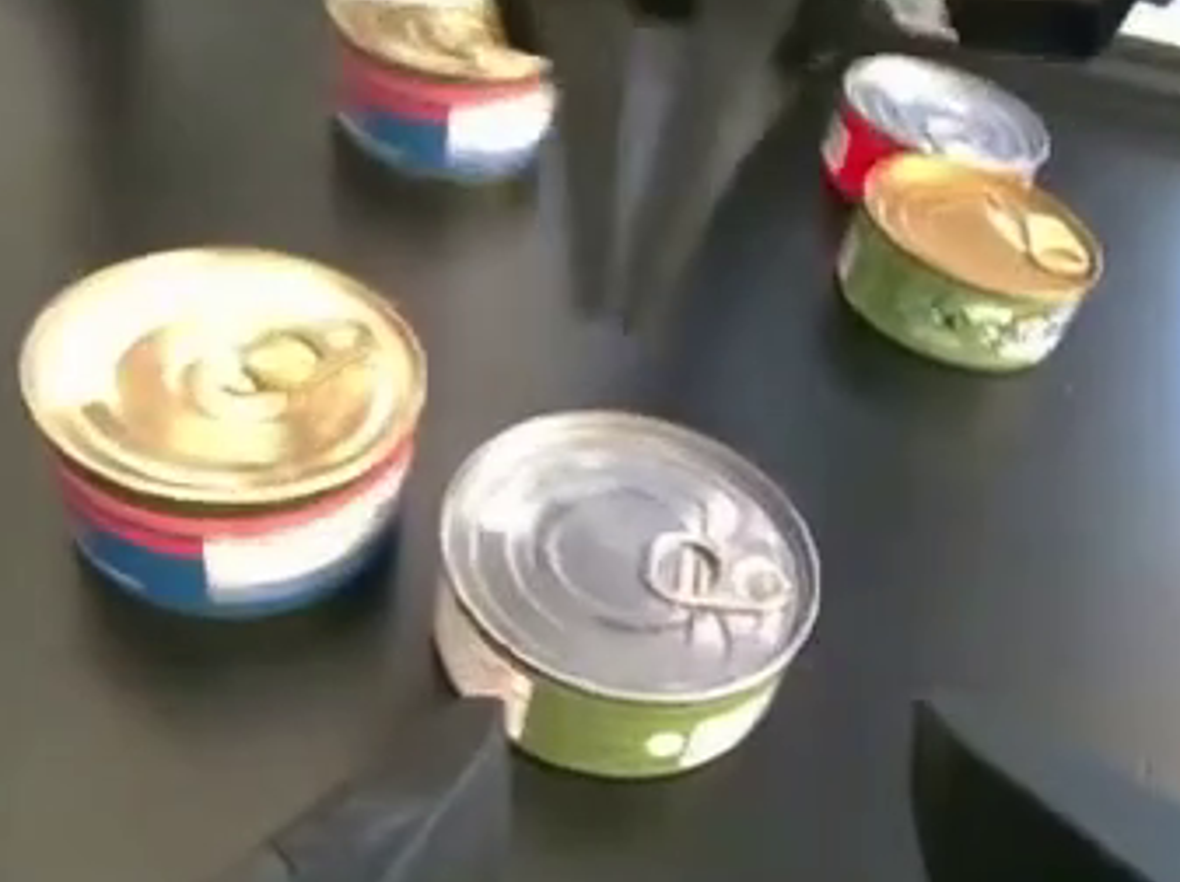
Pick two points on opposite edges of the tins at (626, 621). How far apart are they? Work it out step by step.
Actual size ≈ 8.0 cm
Endpoints: (626, 414), (626, 778)
Size in the image = 778 - 414 = 364 px
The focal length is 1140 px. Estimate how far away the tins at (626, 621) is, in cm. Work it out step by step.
Distance = focal length · actual size / size in the image = 1140 · 8.0 / 364 = 25.1 cm
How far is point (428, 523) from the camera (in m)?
0.30
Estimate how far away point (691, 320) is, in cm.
38.5
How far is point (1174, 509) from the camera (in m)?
0.37
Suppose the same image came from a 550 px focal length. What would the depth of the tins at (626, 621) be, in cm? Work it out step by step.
Distance = focal length · actual size / size in the image = 550 · 8.0 / 364 = 12.1 cm
